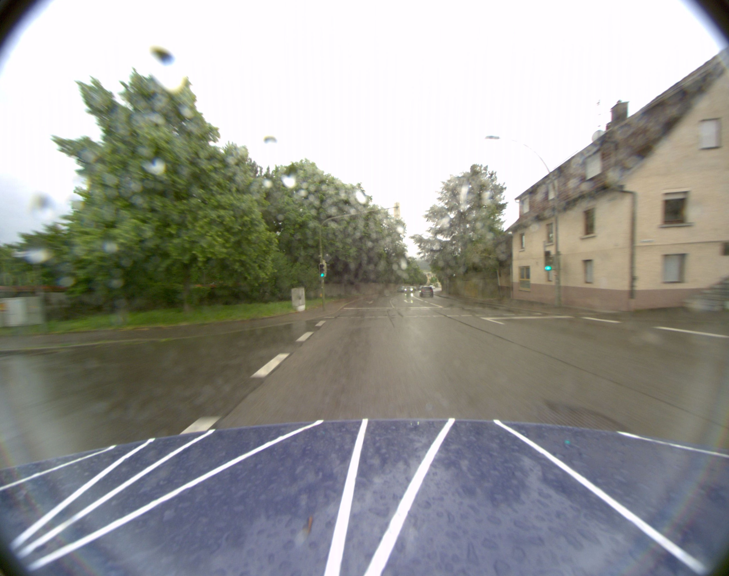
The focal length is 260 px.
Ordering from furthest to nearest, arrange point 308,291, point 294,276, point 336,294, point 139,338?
1. point 336,294
2. point 308,291
3. point 294,276
4. point 139,338

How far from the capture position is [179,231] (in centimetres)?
977

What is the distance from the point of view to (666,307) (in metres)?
10.6

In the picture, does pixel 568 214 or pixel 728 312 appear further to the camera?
pixel 568 214

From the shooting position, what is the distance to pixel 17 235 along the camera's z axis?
11163 mm

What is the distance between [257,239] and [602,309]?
644 inches

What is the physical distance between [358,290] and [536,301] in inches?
1130

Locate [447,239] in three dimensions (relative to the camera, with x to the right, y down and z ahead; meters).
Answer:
(13.20, -8.33, 41.61)

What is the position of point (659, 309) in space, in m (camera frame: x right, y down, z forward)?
(12.27, 0.78, 10.69)

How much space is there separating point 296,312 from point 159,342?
292 inches

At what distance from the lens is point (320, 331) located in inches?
385

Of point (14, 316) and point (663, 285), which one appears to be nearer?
point (14, 316)

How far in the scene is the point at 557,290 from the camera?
14.3 metres

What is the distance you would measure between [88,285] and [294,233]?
14263mm

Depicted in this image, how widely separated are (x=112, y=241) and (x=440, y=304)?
875 inches

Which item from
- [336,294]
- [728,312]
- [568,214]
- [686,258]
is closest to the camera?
[728,312]

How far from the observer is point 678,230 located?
10.4m

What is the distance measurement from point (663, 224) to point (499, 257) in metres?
13.6

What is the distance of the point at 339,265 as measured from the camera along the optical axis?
3497 cm

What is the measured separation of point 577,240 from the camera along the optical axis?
45.5 ft

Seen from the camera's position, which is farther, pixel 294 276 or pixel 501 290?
pixel 501 290

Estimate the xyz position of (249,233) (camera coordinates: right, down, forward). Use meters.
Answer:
(-5.02, -2.46, 11.04)

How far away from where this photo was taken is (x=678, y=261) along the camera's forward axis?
10642 mm
